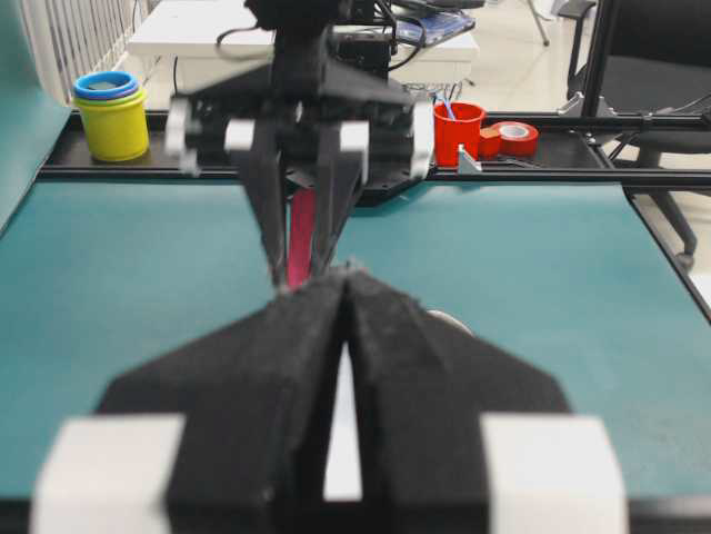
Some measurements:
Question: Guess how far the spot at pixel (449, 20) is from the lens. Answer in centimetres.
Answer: 130.2 centimetres

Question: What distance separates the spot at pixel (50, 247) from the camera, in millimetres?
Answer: 669 millimetres

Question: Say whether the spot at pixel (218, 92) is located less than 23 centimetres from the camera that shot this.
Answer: nope

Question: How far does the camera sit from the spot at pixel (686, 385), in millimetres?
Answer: 525 millimetres

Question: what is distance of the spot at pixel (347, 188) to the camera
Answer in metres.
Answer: 0.331 metres

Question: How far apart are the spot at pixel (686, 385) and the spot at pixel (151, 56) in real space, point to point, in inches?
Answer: 43.2 inches

